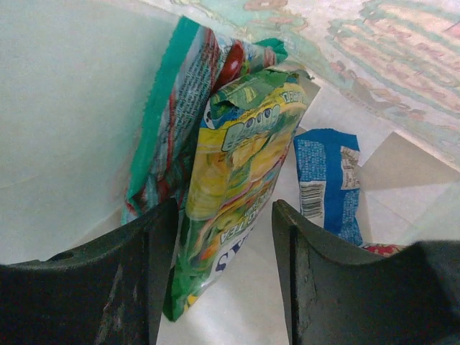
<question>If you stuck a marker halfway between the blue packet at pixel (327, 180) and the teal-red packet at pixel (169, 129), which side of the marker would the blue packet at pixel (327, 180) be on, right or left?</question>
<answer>Right</answer>
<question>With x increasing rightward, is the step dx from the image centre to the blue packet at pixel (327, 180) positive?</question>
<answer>Yes</answer>
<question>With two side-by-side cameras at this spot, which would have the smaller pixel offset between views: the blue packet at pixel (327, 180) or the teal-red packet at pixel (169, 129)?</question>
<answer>The blue packet</answer>
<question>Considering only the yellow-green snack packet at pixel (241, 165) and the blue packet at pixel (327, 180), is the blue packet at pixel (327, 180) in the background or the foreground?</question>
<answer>The background</answer>
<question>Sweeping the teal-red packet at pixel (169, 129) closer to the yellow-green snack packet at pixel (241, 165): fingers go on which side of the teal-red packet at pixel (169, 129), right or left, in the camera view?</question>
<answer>Left</answer>
